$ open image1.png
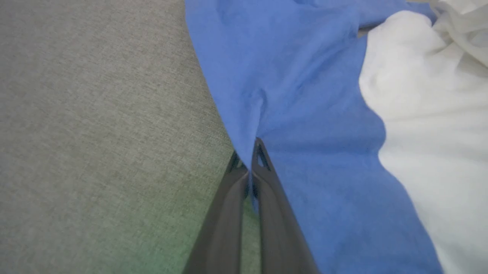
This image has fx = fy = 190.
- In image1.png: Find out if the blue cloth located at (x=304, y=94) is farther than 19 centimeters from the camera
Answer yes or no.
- No.
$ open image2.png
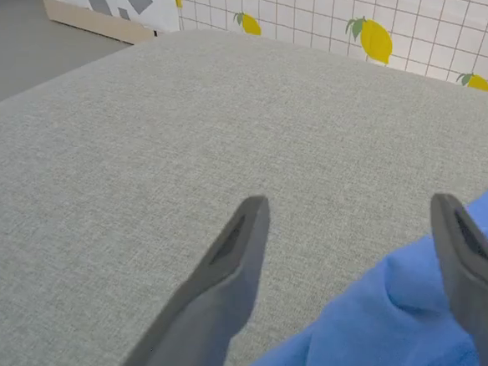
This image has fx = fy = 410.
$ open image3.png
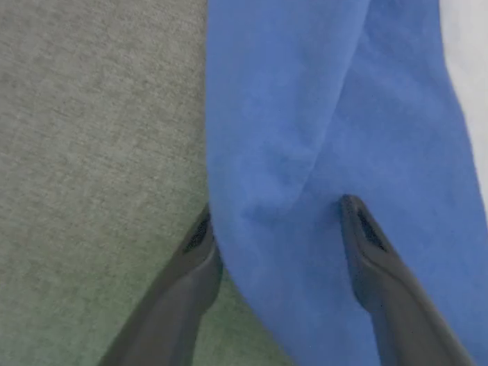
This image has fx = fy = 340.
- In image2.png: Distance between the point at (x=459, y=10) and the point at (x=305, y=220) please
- Around 77.9 centimeters.
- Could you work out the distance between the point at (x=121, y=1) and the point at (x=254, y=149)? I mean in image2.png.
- Around 116.1 centimeters.
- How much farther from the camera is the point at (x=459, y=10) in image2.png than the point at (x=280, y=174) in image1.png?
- 67.9 centimeters.
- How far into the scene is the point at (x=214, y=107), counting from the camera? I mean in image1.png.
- Around 11.8 centimeters.
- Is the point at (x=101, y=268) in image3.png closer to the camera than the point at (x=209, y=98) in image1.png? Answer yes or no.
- Yes.
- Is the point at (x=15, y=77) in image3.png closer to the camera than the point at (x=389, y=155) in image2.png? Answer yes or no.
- Yes.
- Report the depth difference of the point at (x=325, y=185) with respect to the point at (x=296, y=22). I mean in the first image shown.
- Around -3.1 centimeters.
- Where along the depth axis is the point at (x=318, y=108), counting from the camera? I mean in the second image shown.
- Around 34.2 centimeters.
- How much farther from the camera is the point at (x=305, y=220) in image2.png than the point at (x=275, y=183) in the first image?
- 16.6 centimeters.
